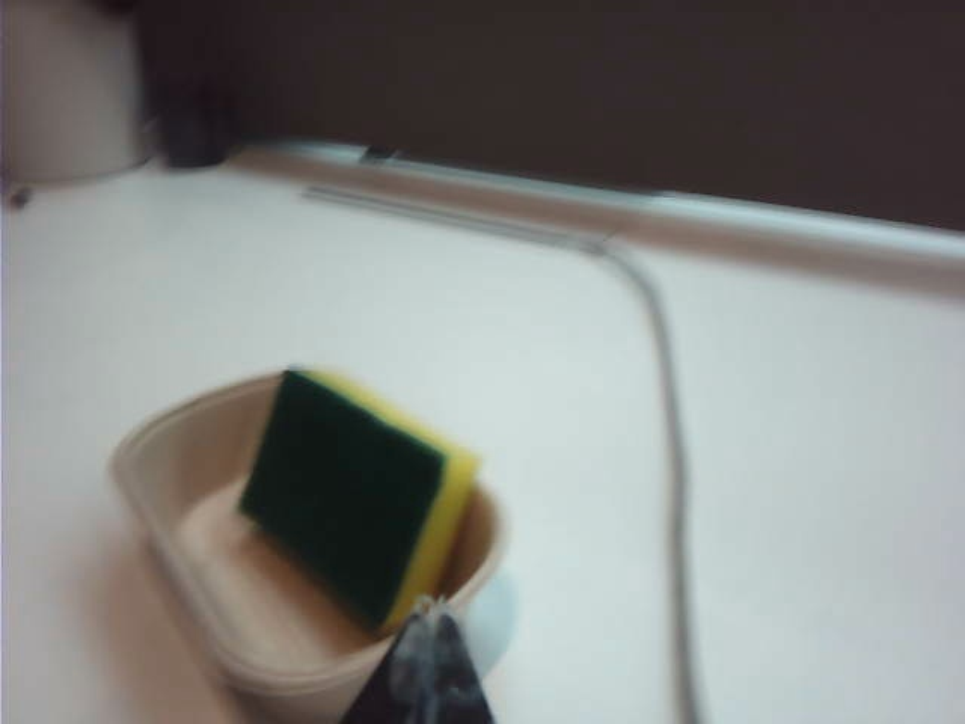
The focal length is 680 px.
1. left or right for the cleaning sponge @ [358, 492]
left
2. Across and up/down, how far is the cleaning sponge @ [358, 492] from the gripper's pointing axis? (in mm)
left by 49; down by 112
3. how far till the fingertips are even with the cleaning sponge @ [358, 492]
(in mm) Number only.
149
